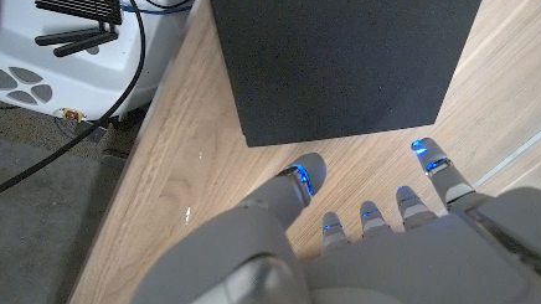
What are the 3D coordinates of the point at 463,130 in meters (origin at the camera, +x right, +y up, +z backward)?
(0.239, 0.025, -0.306)

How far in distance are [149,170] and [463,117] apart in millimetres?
334

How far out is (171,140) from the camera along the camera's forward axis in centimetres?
24.5

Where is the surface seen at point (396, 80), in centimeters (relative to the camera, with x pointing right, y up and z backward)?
(9.7, 5.1, -19.9)

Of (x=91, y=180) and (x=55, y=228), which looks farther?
(x=91, y=180)

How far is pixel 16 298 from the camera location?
97.9 cm

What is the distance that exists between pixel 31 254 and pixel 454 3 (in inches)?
53.36

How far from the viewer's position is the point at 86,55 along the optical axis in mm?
824

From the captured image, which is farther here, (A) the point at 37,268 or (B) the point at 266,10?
(A) the point at 37,268

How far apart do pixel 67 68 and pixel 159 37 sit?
231mm

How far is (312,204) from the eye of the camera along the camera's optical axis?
0.345 m

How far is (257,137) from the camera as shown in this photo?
229mm

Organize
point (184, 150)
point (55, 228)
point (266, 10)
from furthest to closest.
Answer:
point (55, 228), point (184, 150), point (266, 10)

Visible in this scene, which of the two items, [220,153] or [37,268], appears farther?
[37,268]

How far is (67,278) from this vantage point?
109.8cm

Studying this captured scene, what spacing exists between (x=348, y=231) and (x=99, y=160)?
1.374 metres

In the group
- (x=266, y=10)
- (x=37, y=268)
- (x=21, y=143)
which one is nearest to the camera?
(x=266, y=10)

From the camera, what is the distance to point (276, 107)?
0.689 feet

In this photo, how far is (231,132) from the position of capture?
0.249m

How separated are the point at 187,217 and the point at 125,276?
127 millimetres

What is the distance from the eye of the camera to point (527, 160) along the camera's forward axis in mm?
389

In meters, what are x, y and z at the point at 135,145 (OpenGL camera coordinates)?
(-0.111, 0.004, -0.258)

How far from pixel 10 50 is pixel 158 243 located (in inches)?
26.65
